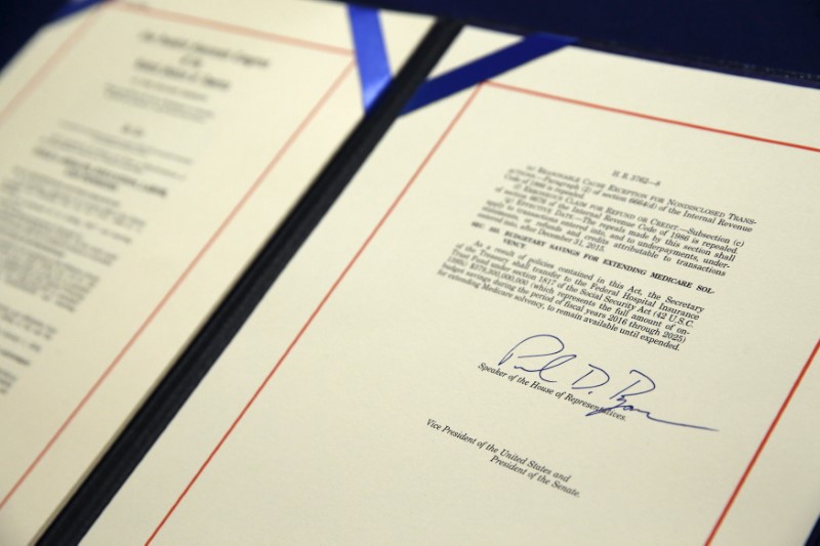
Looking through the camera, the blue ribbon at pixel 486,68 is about 63.9 cm away.
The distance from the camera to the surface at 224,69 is 72.3 cm.
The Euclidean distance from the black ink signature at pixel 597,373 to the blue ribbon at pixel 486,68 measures 19.5 cm.
